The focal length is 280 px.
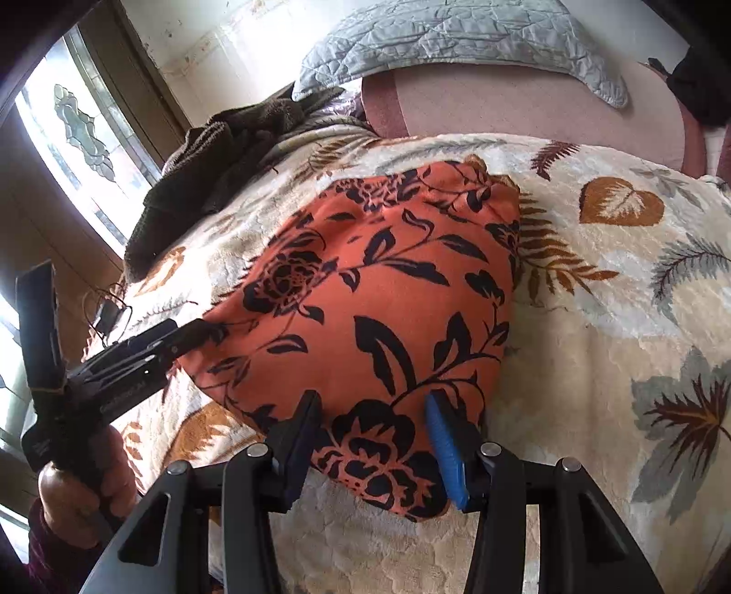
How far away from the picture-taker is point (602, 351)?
0.15 metres

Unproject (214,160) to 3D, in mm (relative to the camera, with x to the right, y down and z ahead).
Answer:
(-335, -346, 458)

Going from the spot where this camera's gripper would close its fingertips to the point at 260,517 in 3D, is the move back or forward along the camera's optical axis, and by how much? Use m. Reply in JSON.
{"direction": "back", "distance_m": 0.079}

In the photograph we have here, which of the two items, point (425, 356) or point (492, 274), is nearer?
point (425, 356)

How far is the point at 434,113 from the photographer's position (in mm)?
429

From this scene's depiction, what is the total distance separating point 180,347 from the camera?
165 millimetres

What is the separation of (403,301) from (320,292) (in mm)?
61

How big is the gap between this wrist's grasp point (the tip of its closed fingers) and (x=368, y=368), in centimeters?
1.7

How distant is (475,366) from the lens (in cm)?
14.0

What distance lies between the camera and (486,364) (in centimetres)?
14.3

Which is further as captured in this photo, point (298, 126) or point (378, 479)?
point (298, 126)

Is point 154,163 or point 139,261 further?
point 154,163

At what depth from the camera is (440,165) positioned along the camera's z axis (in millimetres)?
213

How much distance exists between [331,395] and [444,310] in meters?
0.07

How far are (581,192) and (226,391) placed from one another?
1.374 feet

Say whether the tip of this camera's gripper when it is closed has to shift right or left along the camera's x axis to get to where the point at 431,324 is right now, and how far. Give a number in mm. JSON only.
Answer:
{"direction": "right", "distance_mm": 30}

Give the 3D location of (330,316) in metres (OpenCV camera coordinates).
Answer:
(-0.024, -0.003, 0.163)

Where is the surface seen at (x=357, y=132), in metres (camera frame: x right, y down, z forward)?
(-0.029, -0.409, 0.506)

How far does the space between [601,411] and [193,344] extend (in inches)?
11.44

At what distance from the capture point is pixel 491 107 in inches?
14.66

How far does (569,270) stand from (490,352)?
132 mm

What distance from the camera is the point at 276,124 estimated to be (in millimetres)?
513

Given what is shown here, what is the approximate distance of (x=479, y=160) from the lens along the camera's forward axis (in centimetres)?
21.9

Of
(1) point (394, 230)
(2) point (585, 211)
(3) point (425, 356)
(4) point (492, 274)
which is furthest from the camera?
(2) point (585, 211)

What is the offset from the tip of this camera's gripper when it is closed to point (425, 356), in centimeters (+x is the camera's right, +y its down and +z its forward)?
(2.6, -1.9, 0.9)

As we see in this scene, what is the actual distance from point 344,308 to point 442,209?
0.378 feet

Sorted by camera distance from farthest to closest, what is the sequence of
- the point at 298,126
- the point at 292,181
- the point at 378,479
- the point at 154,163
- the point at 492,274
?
1. the point at 154,163
2. the point at 298,126
3. the point at 292,181
4. the point at 492,274
5. the point at 378,479
